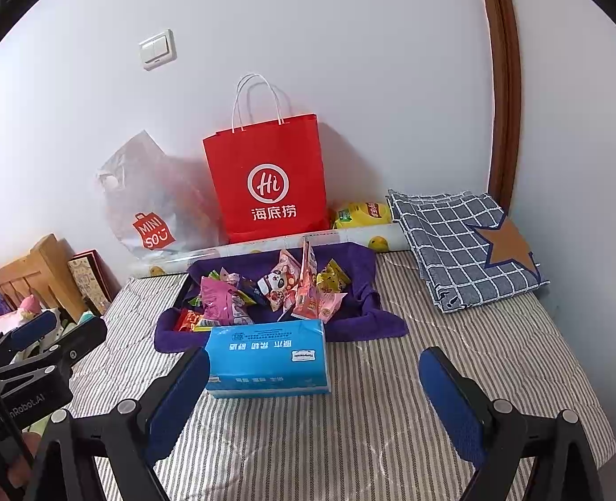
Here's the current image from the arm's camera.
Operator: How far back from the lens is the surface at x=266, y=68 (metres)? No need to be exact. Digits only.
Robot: 0.49
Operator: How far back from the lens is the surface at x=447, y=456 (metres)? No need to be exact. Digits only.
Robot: 0.21
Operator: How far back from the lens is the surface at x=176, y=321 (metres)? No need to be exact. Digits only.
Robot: 0.41
